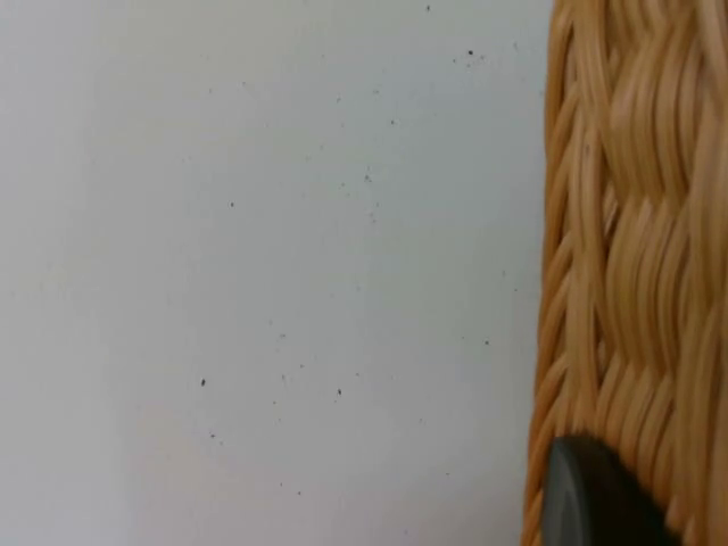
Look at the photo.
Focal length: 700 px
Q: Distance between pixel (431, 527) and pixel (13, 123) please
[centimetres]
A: 15.7 cm
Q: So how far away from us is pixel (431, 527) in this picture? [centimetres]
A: 21.3 cm
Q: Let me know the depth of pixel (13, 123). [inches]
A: 6.1 in
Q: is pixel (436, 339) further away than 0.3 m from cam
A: Nope
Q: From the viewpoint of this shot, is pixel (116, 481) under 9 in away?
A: Yep
